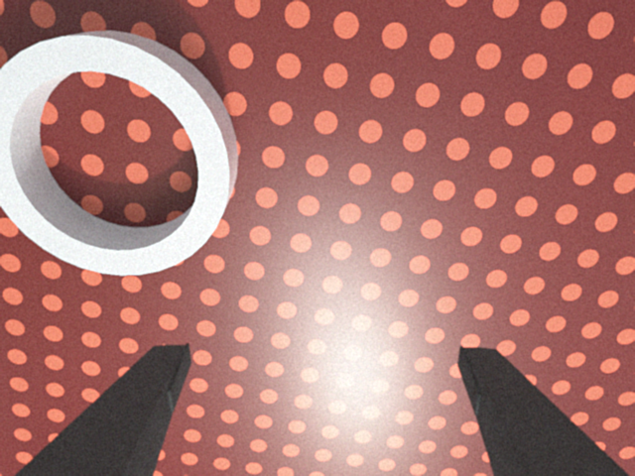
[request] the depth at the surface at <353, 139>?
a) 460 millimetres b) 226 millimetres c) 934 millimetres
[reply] b) 226 millimetres
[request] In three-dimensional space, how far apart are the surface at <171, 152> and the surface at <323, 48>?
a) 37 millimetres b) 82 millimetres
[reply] b) 82 millimetres
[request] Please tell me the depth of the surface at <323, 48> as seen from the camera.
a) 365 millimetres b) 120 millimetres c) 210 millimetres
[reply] c) 210 millimetres
